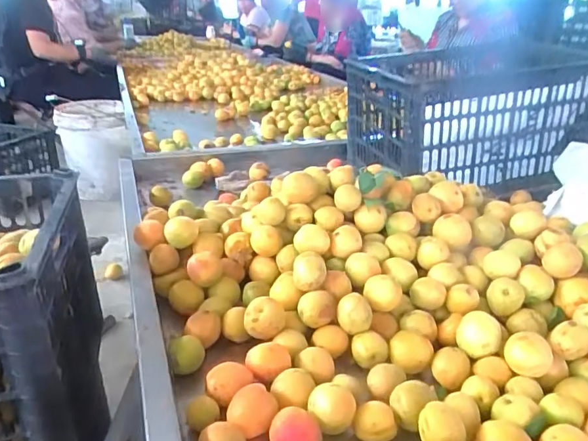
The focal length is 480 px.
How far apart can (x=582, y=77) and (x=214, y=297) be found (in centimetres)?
85.5

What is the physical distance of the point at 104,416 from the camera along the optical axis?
32.23 inches

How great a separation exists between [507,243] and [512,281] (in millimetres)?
87

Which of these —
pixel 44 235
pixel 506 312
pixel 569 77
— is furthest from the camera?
pixel 569 77

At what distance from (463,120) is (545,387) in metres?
0.586

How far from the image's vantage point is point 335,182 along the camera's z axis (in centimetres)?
75.5

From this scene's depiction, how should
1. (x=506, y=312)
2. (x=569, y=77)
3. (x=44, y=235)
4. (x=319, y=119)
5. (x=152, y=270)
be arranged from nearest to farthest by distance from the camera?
(x=44, y=235)
(x=506, y=312)
(x=152, y=270)
(x=569, y=77)
(x=319, y=119)

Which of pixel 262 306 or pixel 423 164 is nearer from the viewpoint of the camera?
pixel 262 306

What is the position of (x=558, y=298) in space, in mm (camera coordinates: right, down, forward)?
(335, 99, 604)

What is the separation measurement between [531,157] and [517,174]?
4.8 cm

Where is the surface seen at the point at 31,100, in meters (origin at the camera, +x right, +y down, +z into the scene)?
(-1.214, -0.555, 2.271)

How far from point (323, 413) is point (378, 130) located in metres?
0.873

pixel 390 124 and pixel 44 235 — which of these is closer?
pixel 44 235

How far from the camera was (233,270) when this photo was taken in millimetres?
718

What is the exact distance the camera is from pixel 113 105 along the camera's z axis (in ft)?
6.716

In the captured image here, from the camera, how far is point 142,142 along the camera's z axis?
130.1 cm

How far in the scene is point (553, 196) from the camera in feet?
2.790

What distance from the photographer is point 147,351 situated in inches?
20.58

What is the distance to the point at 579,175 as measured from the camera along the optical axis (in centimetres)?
84.5

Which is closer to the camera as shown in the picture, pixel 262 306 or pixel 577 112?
pixel 262 306

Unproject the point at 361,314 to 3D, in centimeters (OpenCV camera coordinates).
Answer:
(7.8, 10.9, 55.6)

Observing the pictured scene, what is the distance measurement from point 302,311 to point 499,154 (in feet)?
2.159

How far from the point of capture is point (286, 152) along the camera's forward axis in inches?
49.67
